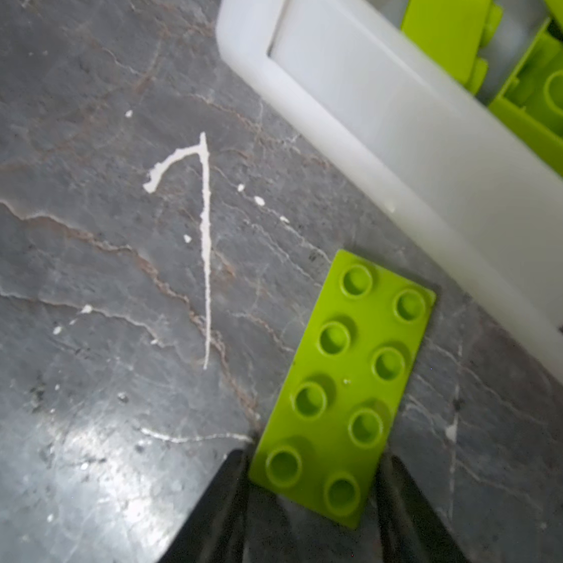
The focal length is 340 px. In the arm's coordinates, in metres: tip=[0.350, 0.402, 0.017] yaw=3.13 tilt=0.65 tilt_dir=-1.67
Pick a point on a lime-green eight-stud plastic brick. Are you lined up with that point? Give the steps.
Lime-green eight-stud plastic brick: pixel (328, 427)
Going straight down, the gripper lands at: (313, 466)
Error right in the picture ≈ 0.004 m
Error up in the picture ≈ 0.009 m
Picture right, in the arm's axes = (cos(yaw), sin(yaw)) = (cos(3.13), sin(3.13)) = (-1.000, 0.012)
Picture up, in the arm's axes = (-sin(yaw), cos(yaw)) = (-0.012, -1.000)
Move = error right * picture right + error up * picture up = 0.004 * (-1.000, 0.012) + 0.009 * (-0.012, -1.000) = (-0.004, -0.009) m
Goal = tip + move = (0.350, 0.402) + (-0.004, -0.009) = (0.346, 0.393) m
Distance to move = sqrt((-0.004)^2 + (-0.009)^2) = 0.010 m
Lined up (within 0.02 m)? 0.010 < 0.02, so yes
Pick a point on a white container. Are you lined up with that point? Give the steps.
White container: pixel (418, 148)
Going straight down, the gripper lands at: (313, 466)
Error right in the picture ≈ 0.021 m
Error up in the picture ≈ 0.070 m
Picture right, in the arm's axes = (cos(yaw), sin(yaw)) = (cos(3.13), sin(3.13)) = (-1.000, 0.012)
Picture up, in the arm's axes = (-sin(yaw), cos(yaw)) = (-0.012, -1.000)
Move = error right * picture right + error up * picture up = 0.021 * (-1.000, 0.012) + 0.070 * (-0.012, -1.000) = (-0.022, -0.070) m
Goal = tip + move = (0.350, 0.402) + (-0.022, -0.070) = (0.328, 0.332) m
Distance to move = sqrt((-0.022)^2 + (-0.070)^2) = 0.073 m
Lined up (within 0.02 m)? 0.073 >= 0.02, so no
